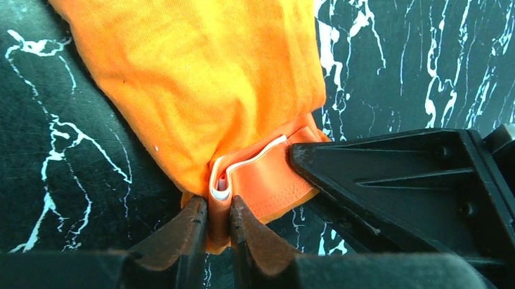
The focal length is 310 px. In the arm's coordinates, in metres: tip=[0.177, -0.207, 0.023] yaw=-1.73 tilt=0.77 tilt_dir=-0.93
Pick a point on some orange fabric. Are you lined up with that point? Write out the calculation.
Orange fabric: at (201, 59)
Spot straight below the gripper: (203, 190)
Offset right in the picture ≈ -0.012 m
Offset up in the picture ≈ 0.066 m
Picture right, in the arm's axes = (cos(yaw), sin(yaw)) = (cos(-1.73), sin(-1.73)) = (-0.159, -0.987)
Picture up, in the arm's axes = (-sin(yaw), cos(yaw)) = (0.987, -0.159)
Move = offset right × picture right + offset up × picture up = -0.012 × (-0.159, -0.987) + 0.066 × (0.987, -0.159) = (0.067, 0.001) m
Target = tip + move = (0.177, -0.207) + (0.067, 0.001) = (0.244, -0.206) m
Length of the move = √(0.067² + 0.001²) = 0.067 m
Lined up (within 0.02 m)? 0.067 ≥ 0.02, so no
